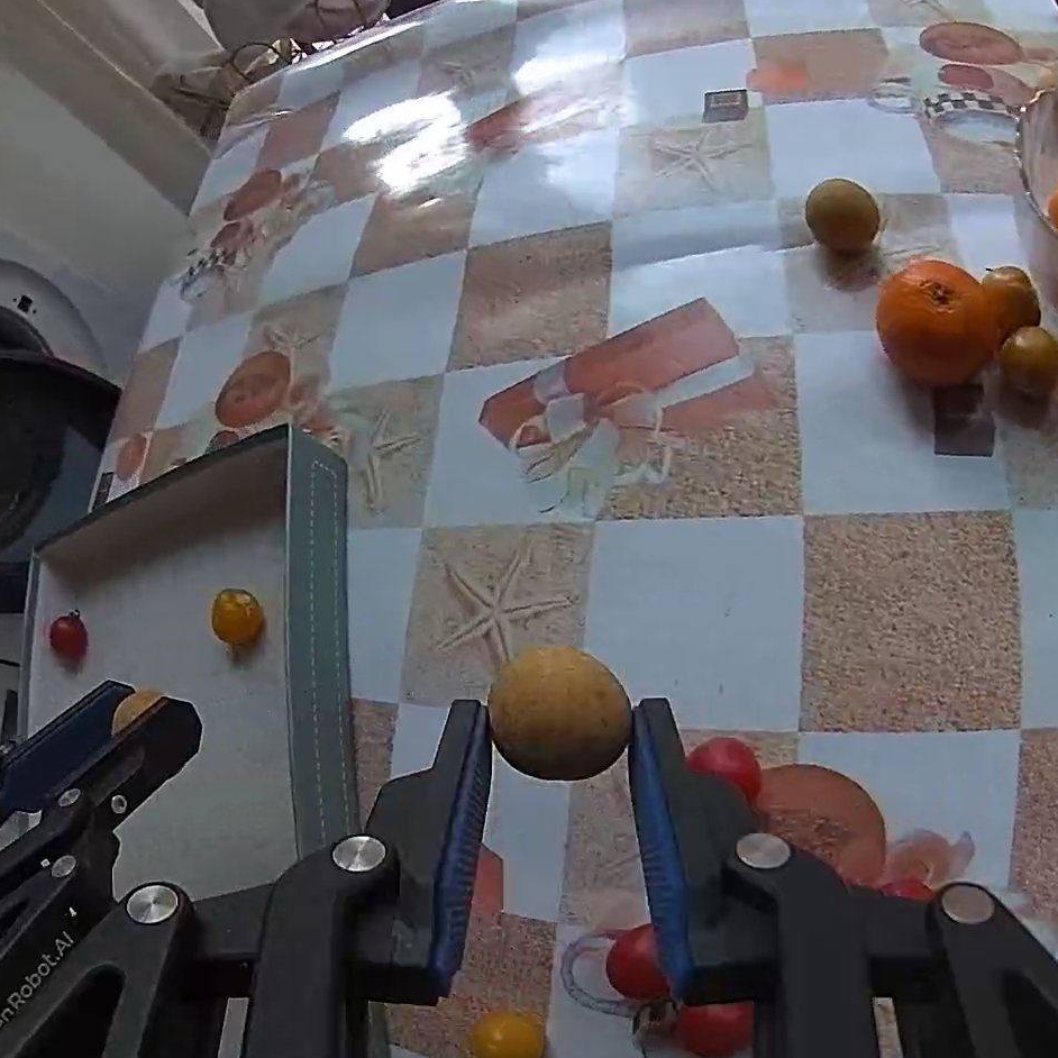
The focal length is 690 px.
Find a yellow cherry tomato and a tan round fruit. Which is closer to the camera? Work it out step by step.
Yellow cherry tomato: pixel (507, 1041), depth ≈ 16.7 cm
Tan round fruit: pixel (557, 707), depth ≈ 11.2 cm
Depths: 11.2 < 16.7
Closer to the camera: tan round fruit
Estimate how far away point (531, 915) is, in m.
0.19
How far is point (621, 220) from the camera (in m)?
0.25
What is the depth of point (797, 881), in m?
0.07
